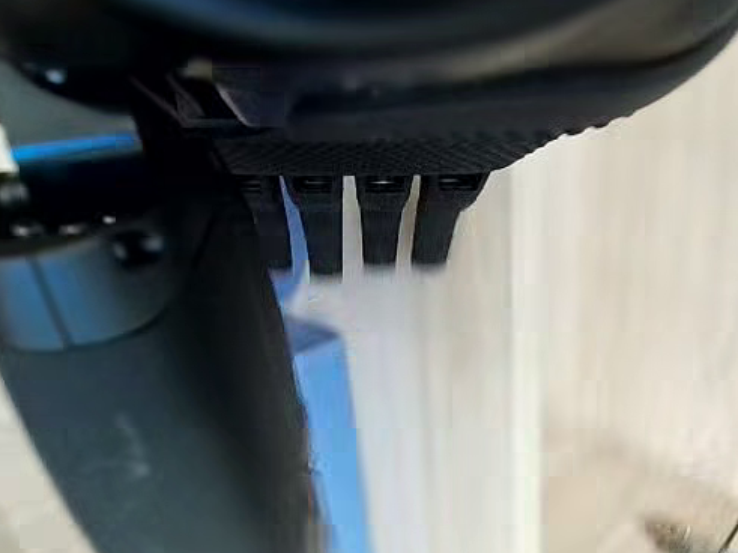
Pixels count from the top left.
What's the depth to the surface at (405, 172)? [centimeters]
The camera is 8.1 cm from the surface at (405, 172).
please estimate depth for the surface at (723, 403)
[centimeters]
46.9 cm, roughly.
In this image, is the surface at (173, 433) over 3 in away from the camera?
No
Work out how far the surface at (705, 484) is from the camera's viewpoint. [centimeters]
It's about 47.4 cm away.
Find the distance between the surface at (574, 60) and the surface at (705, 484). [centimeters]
My estimate is 59.8 cm.
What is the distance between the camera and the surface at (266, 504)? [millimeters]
The camera is 74 mm from the surface at (266, 504).
